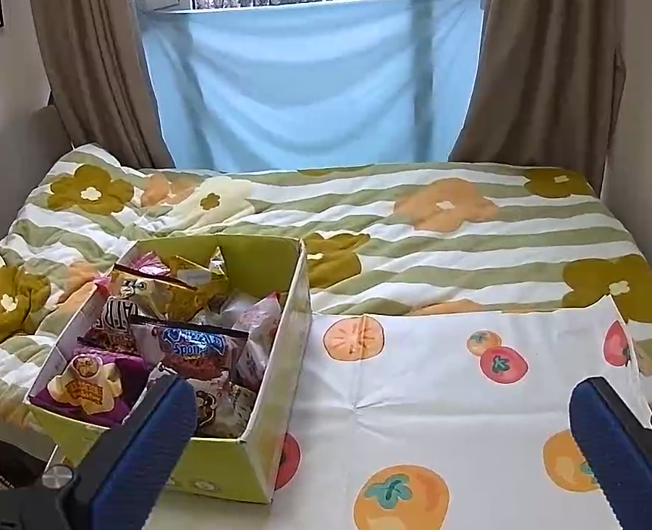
**Question:** From the camera, how far is the spot at 244,215?
**Answer:** 1.28m.

**Question:** I need to know: is the spot at 52,159 over 2.4m from the camera?
**Answer:** No.

**Question:** depth of the spot at 386,241
**Answer:** 1.09m.

**Question:** Check which of the spot at 218,51 and the spot at 233,400 is farther from the camera.
**Answer:** The spot at 218,51.

**Question:** Give me the range from the camera to the spot at 368,257.
**Answer:** 1.03m.

**Question:** Tell me how far into the scene the spot at 478,150 sits, measured from the camera.
**Answer:** 1.46m.

